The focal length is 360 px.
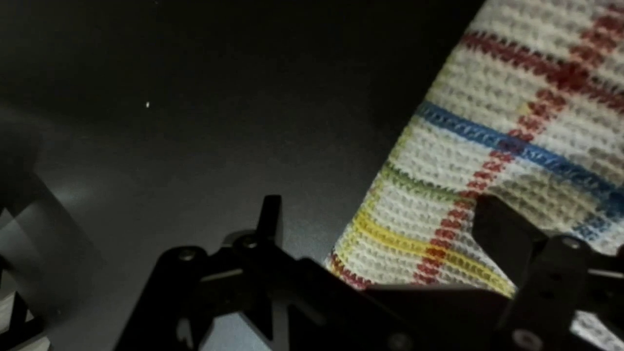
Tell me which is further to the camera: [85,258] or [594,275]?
[85,258]

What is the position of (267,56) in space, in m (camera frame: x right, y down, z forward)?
(-0.026, -0.065, 0.196)

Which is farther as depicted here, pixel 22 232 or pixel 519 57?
pixel 22 232

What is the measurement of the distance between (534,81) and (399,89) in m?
0.05

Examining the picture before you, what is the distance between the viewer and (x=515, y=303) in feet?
0.26

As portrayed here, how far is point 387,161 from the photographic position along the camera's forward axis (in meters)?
0.16

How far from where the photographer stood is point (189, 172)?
254 millimetres

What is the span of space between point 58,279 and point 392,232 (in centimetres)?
44.4

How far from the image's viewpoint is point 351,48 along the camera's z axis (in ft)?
0.56

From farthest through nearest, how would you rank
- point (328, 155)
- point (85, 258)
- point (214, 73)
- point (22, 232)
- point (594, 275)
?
point (22, 232) > point (85, 258) > point (214, 73) > point (328, 155) > point (594, 275)

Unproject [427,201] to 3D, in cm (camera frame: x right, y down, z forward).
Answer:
(4.8, 1.1, 15.4)

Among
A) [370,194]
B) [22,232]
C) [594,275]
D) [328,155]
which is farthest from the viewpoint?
[22,232]

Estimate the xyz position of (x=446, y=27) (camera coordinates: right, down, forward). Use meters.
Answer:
(0.055, -0.062, 0.148)

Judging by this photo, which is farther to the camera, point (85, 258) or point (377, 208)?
point (85, 258)

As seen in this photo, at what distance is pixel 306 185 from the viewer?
0.21 meters

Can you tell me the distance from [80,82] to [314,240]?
0.24m

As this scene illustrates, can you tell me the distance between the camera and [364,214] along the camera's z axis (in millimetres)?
169

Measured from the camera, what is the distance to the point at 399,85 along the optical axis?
0.538 ft

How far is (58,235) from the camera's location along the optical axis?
39.5 centimetres

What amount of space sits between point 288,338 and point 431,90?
4.19 inches

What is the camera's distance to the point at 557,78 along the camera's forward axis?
0.408 ft

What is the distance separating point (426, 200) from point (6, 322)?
0.64 m

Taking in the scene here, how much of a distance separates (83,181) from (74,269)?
0.418 ft
